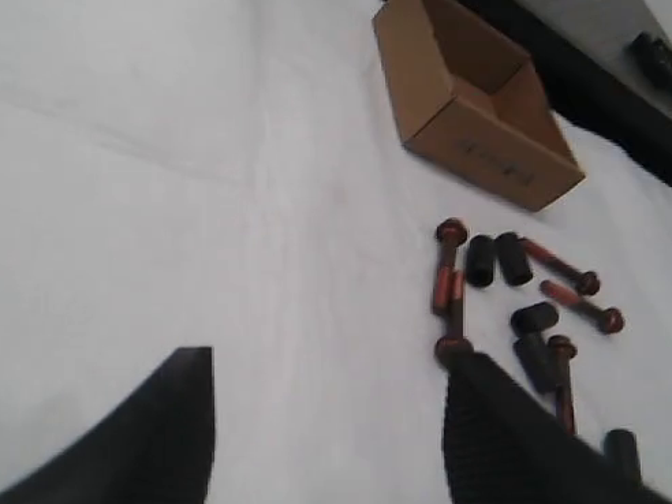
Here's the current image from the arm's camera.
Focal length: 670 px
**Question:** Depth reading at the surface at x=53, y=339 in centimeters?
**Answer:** 24

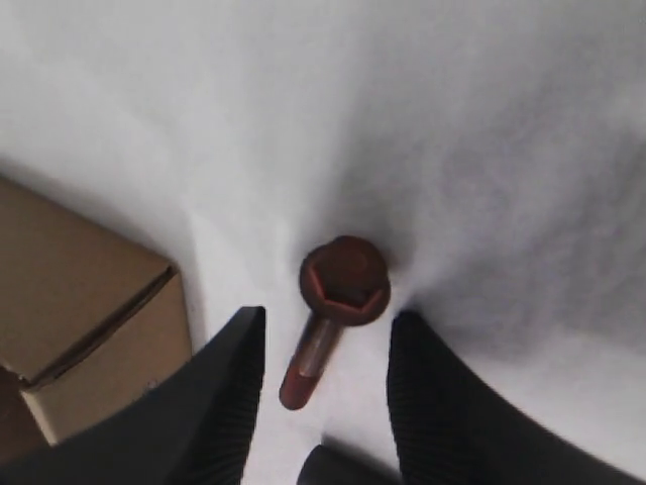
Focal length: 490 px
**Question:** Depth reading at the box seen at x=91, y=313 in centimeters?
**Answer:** 14

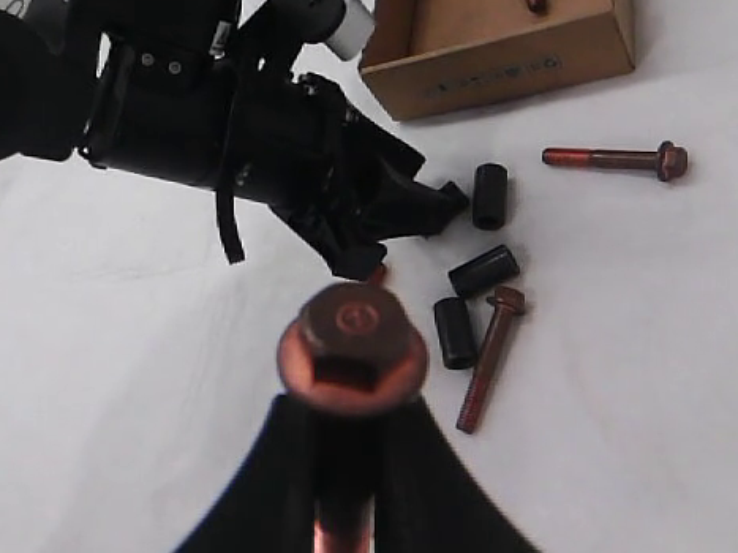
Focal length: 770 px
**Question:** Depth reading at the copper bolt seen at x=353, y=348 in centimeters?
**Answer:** 10

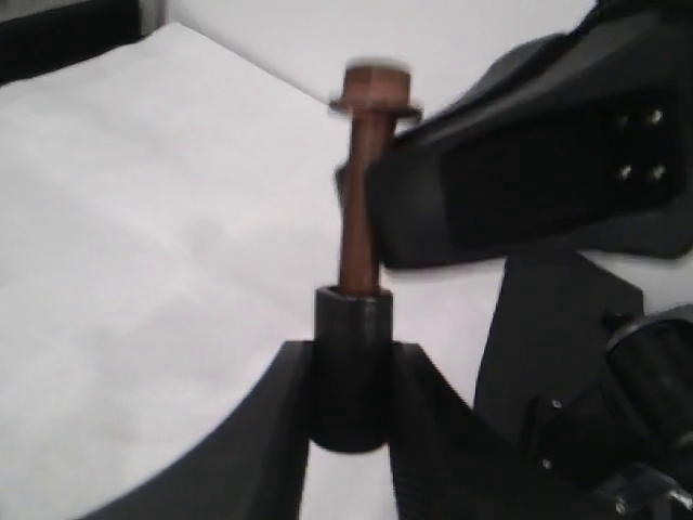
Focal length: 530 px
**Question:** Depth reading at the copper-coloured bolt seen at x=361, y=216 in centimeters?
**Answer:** 11

